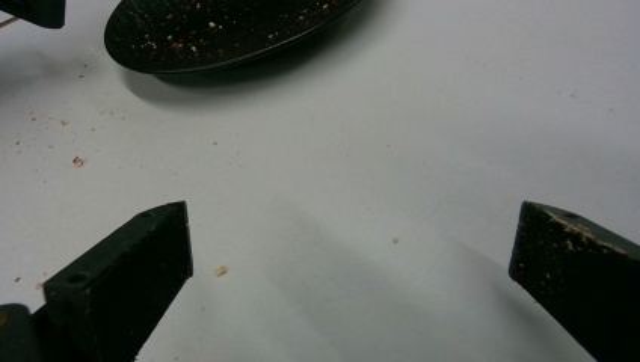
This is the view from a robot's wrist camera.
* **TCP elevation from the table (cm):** 2.1
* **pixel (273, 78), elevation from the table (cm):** 0.0
